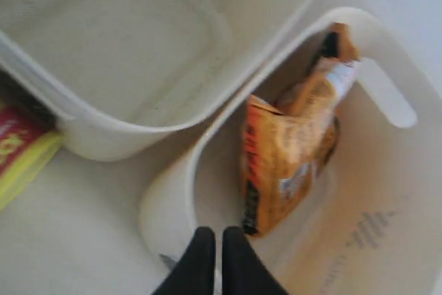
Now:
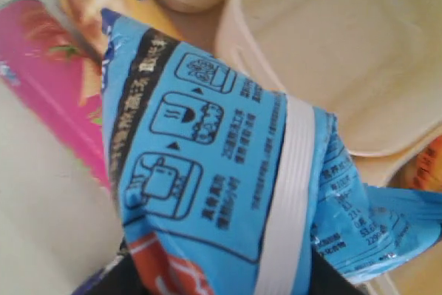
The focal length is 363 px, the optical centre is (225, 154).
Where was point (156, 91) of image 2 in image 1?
out of view
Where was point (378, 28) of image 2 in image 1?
[196, 21]
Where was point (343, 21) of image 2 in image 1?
[158, 13]
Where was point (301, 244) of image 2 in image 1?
moved
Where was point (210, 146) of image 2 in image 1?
out of view
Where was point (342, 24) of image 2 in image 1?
[157, 16]
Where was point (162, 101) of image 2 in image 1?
out of view
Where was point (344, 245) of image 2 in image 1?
out of view
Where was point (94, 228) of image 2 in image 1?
out of view
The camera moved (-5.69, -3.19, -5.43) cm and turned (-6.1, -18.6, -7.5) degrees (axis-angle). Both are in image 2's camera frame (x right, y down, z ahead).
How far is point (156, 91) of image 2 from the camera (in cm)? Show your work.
Match in image 1: out of view, so can't triangulate
Depth by eye ≈ 8.8 cm
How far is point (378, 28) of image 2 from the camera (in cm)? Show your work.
Match in image 1: (196, 21)
Lens distortion: small
Corrected for the turn = (196, 21) rotated by (6.1, 18.6, 7.5) degrees = (339, -26)
Disparity in y = -26 - 28 = -54 px
Pixels from centre = -26 - 154 = -180 px
Depth = (focal length · move down - pixels from centre · move ahead) / disparity = (363 · (-3.19) - (-180) · (-5.43)) / (-54) = (-1157.97 - 977.4) / (-54) = -2135.37 / (-54) = 39.5 cm
